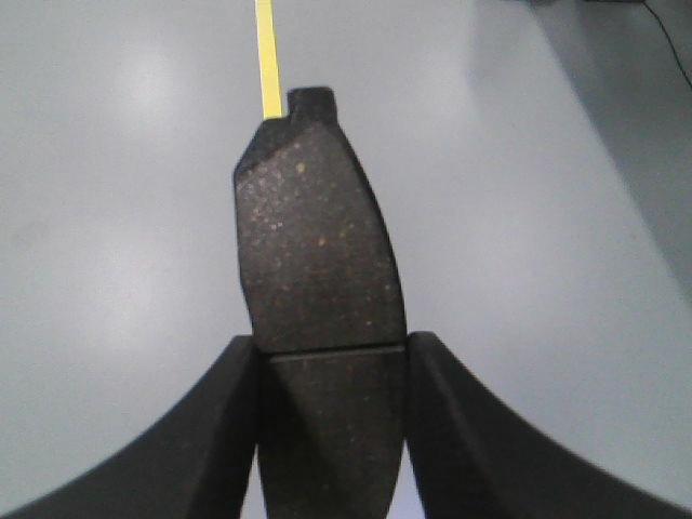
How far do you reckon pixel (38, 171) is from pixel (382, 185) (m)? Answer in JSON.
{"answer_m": 0.848}
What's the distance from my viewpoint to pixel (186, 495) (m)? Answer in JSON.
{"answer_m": 0.066}
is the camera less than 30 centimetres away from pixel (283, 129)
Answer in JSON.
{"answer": true}
